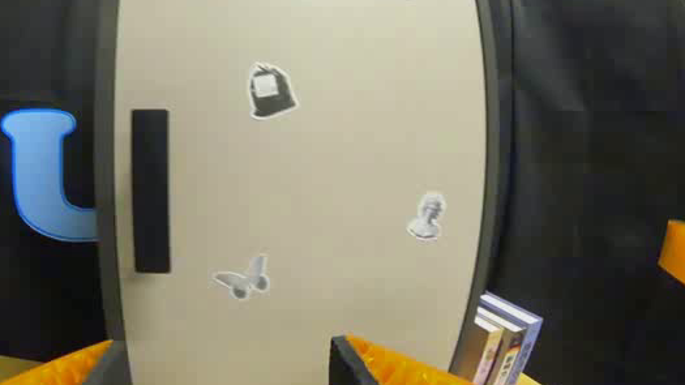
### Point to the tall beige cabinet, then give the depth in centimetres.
<307, 169>, 35.2 centimeters

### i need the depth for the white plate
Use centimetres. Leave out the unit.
Not in the image.

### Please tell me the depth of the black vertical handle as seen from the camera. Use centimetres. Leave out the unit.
29.2

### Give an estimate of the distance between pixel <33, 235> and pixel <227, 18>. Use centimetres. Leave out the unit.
70.4

